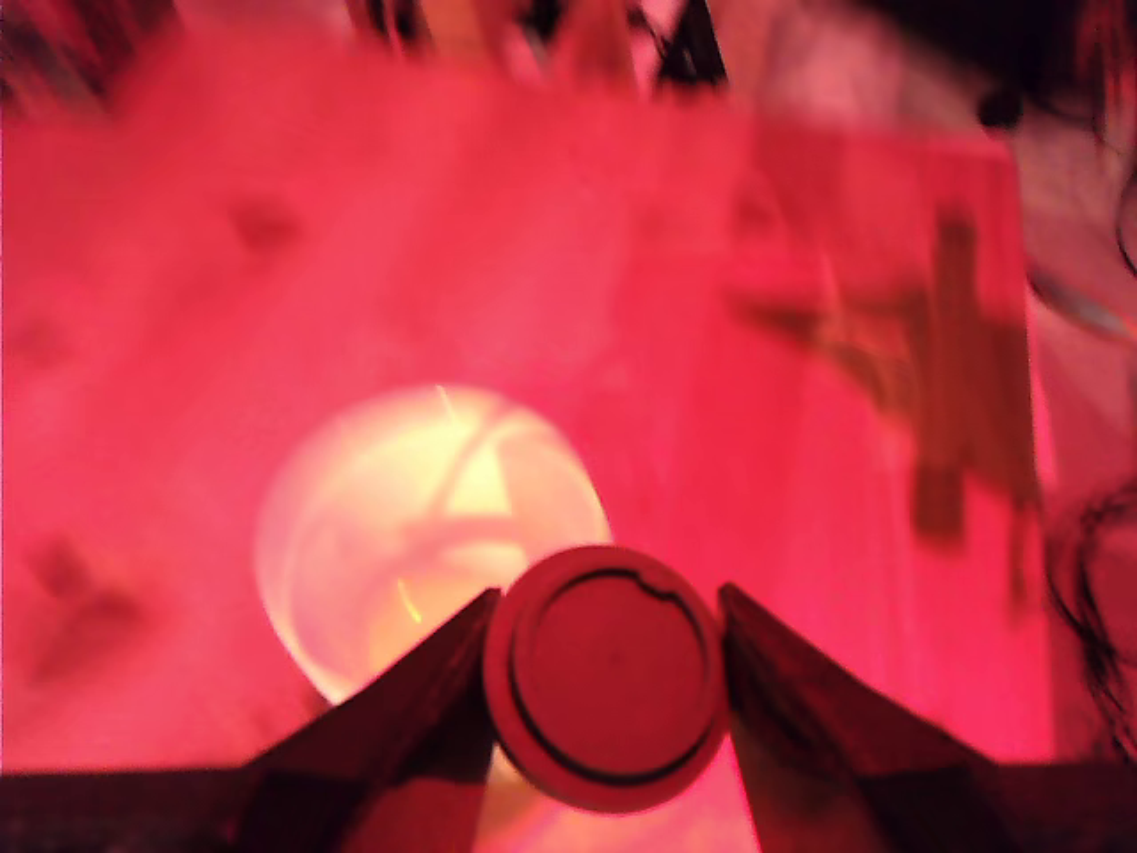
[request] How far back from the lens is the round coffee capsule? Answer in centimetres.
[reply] About 11 centimetres.
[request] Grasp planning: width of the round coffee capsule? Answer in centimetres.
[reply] About 3 centimetres.
